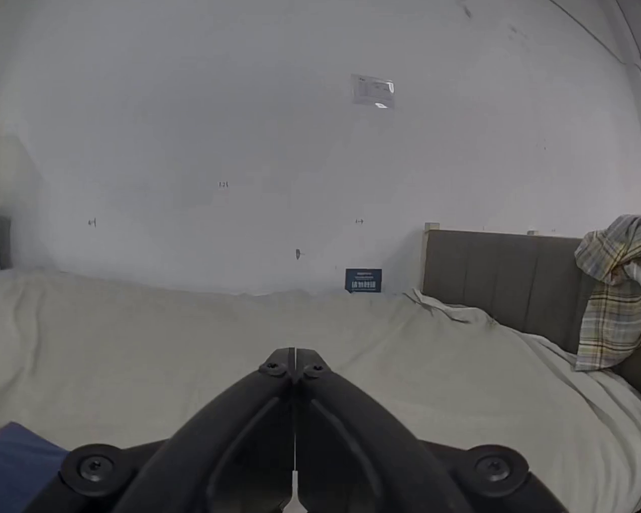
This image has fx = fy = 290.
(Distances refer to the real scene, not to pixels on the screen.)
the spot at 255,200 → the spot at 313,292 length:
47.4 cm
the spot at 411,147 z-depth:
129.6 cm
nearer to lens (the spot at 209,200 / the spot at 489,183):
The spot at 209,200
